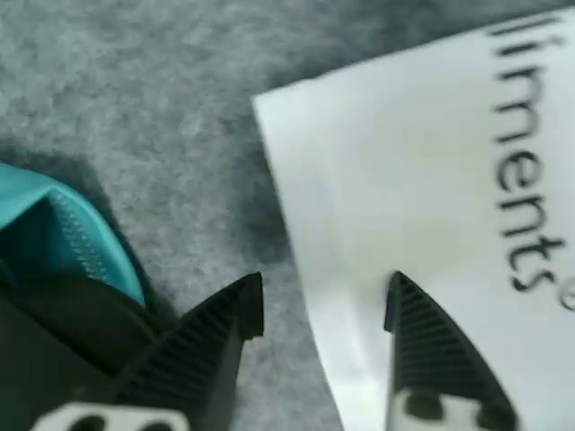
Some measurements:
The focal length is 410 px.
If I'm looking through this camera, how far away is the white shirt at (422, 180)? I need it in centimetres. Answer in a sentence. The camera sees the white shirt at (422, 180) at a depth of 13 cm.
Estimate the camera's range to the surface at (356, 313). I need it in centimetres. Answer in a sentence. The surface at (356, 313) lies at roughly 15 cm from the camera.
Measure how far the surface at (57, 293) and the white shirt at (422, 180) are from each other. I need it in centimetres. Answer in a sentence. The 3D distance between the surface at (57, 293) and the white shirt at (422, 180) comes to 13 cm.
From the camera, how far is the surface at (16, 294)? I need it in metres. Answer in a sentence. The surface at (16, 294) is at a depth of 0.13 m.
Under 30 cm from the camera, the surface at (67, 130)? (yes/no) yes
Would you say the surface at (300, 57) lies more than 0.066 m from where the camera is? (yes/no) yes
